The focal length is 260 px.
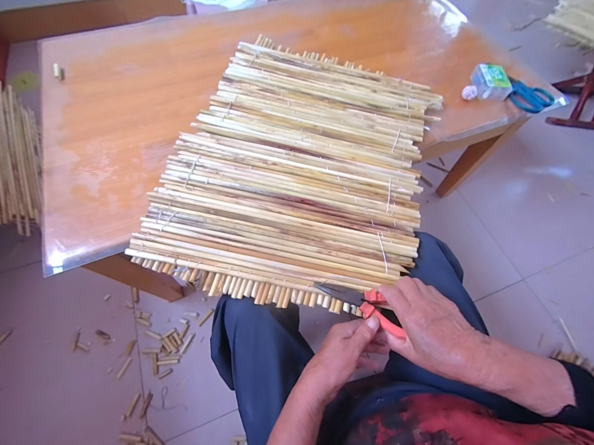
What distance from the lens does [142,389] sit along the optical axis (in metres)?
0.682

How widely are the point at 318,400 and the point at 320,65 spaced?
23.59 inches

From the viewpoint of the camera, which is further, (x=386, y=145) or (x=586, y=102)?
(x=586, y=102)

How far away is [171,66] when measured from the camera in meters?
0.572

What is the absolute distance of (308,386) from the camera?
29.2 cm

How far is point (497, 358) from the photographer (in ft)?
0.877

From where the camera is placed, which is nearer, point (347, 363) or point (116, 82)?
point (347, 363)

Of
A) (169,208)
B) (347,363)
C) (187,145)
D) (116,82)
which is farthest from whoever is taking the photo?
(116,82)

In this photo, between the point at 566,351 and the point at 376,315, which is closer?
the point at 376,315

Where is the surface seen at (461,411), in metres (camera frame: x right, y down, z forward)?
(0.163, 0.188, 0.259)

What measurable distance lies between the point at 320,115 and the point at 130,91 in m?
0.397

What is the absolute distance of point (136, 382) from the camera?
687mm

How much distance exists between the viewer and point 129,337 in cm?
73.0

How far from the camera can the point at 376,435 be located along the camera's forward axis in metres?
0.290

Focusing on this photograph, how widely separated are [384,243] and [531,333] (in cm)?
69.3

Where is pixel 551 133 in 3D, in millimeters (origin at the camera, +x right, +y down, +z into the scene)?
(1039, -362, 1065)

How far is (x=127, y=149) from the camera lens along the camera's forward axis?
0.472 m

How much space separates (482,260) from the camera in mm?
891

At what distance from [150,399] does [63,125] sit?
66.8cm

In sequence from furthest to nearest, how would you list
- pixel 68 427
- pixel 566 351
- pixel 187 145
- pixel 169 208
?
pixel 566 351 > pixel 68 427 > pixel 187 145 > pixel 169 208

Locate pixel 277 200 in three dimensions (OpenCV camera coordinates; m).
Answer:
(-0.032, -0.036, 0.427)

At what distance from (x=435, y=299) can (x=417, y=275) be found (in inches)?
3.51

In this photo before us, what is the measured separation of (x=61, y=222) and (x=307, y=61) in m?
0.547
